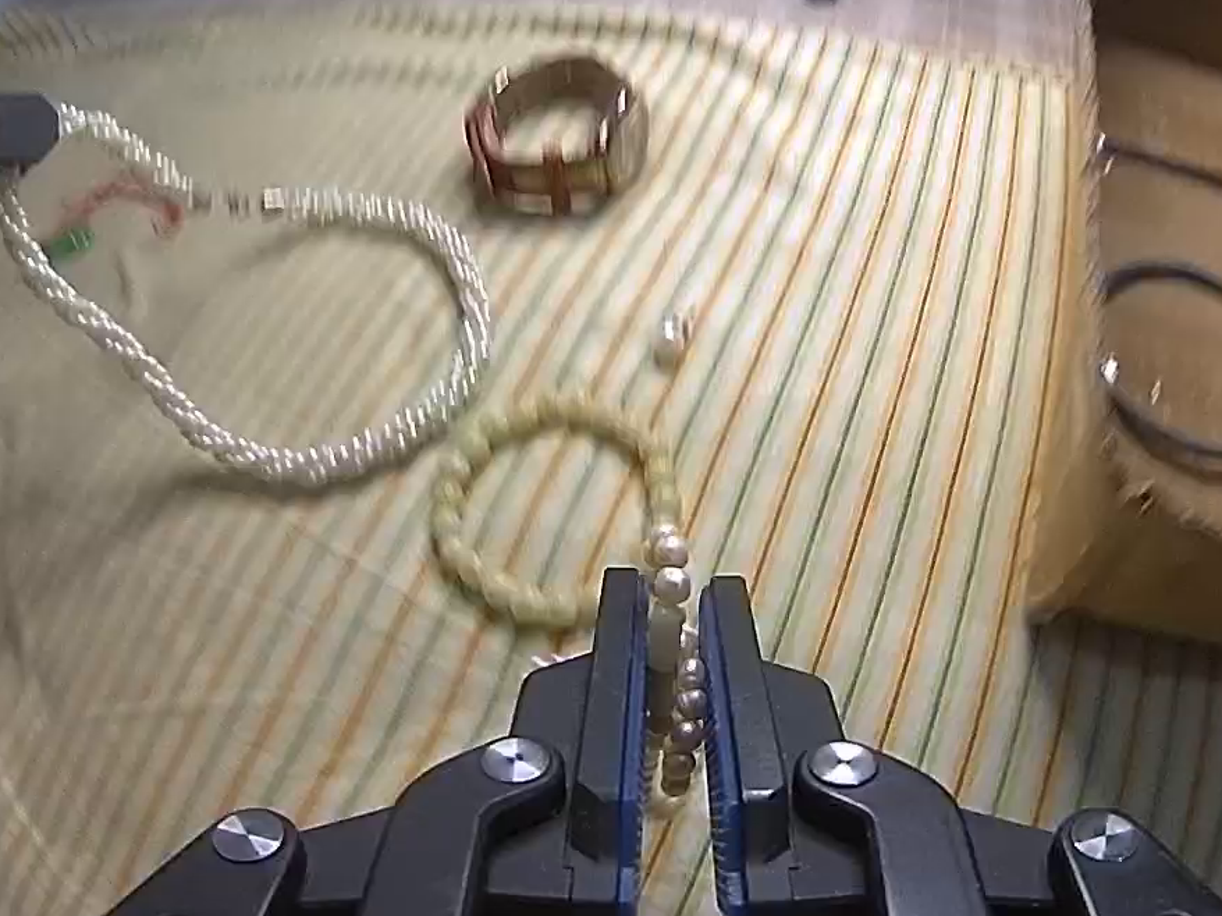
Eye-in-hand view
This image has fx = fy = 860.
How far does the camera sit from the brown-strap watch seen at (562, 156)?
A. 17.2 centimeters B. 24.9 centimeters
B
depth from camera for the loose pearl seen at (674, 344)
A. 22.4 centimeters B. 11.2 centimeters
A
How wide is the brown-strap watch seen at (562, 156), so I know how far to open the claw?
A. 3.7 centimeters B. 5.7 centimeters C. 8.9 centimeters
B
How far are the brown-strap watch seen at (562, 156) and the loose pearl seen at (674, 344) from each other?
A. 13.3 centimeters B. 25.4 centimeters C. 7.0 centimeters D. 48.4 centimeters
C
